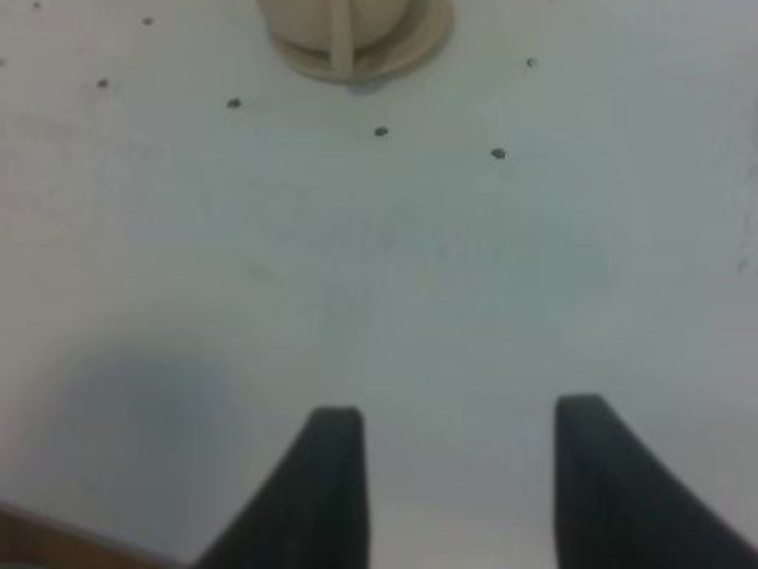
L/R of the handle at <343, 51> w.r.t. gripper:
Left
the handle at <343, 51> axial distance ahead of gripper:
0.39 metres
